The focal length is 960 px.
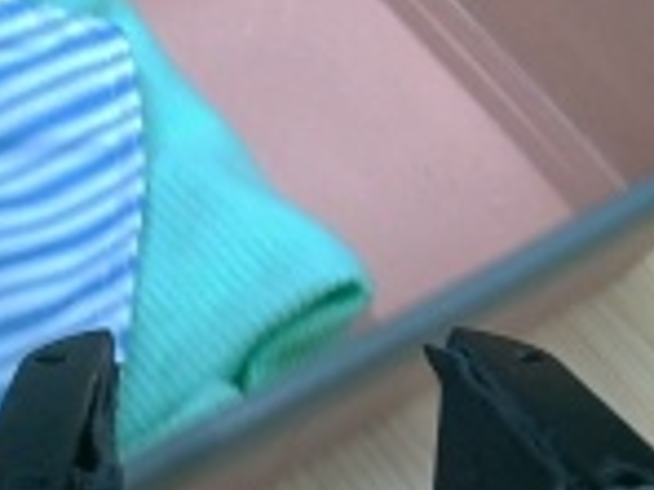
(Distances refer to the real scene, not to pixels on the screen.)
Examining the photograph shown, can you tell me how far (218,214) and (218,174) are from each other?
0.012 meters

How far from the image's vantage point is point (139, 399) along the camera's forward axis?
206mm

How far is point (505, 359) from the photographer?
96mm

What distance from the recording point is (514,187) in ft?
0.952

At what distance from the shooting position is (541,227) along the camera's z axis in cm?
28.4

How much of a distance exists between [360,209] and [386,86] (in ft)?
0.157

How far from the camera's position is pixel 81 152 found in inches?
8.87

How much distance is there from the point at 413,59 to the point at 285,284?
12.4cm

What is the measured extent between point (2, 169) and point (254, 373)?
0.249 ft

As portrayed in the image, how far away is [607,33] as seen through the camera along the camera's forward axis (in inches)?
11.38

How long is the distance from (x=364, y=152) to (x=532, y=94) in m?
0.060

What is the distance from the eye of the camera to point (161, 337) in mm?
212

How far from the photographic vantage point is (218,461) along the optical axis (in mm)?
141

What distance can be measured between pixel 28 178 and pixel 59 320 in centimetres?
3.7

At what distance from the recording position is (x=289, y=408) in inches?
5.67

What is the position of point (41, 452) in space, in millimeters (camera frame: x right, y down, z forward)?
(-23, 17, 74)

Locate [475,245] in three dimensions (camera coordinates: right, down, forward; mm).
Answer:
(40, 1, 276)

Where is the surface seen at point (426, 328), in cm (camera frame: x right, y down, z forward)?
(1.5, 1.4, 15.5)
